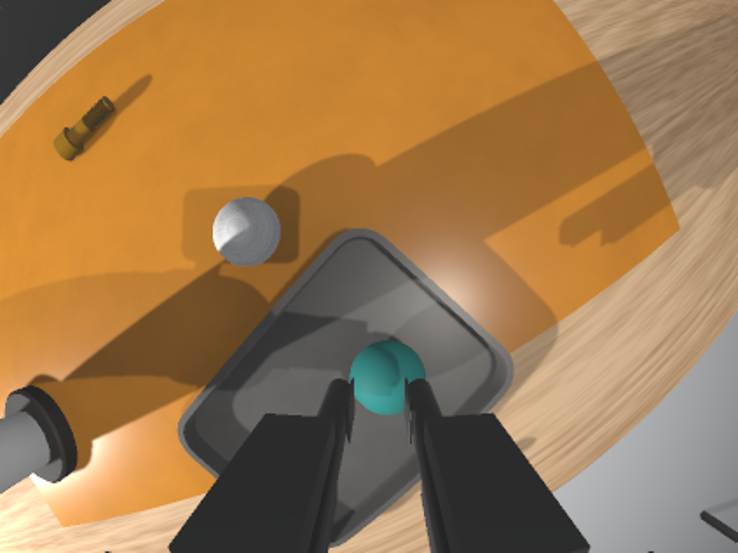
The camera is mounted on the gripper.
The real-world distance between the tray at (327, 349) and the ball at (384, 375) is approximately 5.3 cm.
Between the ball at (384, 375) and the tray at (327, 349), the one more in the foreground is the ball.
From where the picture was taken, the point at (328, 327) is about 22.2 cm away.
